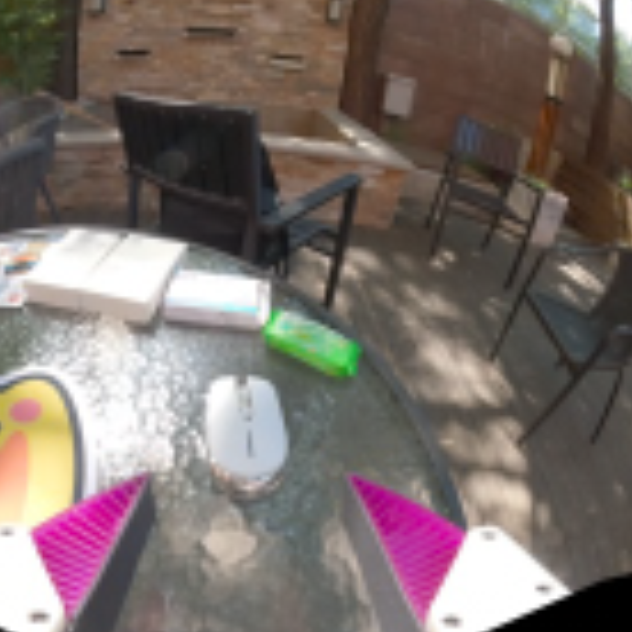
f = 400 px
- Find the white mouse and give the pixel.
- (245, 423)
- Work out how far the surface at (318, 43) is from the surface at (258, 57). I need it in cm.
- Approximately 59 cm.
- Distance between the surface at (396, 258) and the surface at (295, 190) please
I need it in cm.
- Approximately 69 cm.
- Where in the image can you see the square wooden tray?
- The camera can't see the square wooden tray from here.
